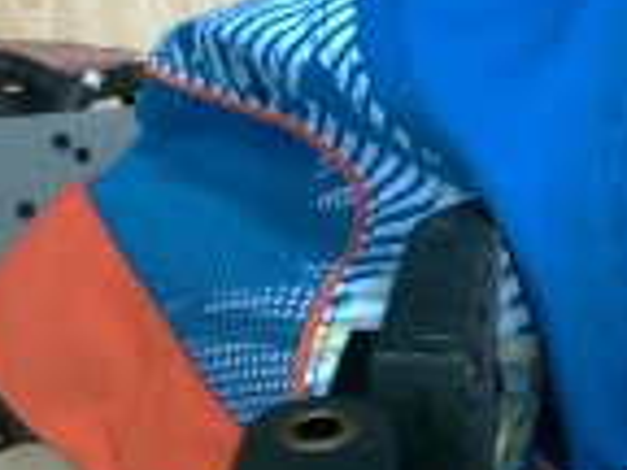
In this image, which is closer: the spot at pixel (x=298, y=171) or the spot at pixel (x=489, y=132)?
Of the spot at pixel (x=298, y=171) and the spot at pixel (x=489, y=132), the shallower in depth is the spot at pixel (x=489, y=132).

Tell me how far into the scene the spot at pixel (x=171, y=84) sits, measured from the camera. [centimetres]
The camera is separated from the spot at pixel (x=171, y=84) by 18.3 cm.

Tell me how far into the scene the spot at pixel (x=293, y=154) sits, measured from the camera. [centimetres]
Measured from the camera, the spot at pixel (x=293, y=154) is 16.4 cm away.

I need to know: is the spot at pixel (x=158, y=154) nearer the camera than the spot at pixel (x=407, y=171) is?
Nope

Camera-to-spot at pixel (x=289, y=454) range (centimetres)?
Measured from the camera, the spot at pixel (x=289, y=454) is 6.9 cm away.

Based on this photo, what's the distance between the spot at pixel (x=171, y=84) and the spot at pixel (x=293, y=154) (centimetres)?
The spot at pixel (x=293, y=154) lies at a distance from the spot at pixel (x=171, y=84) of about 3.2 cm.

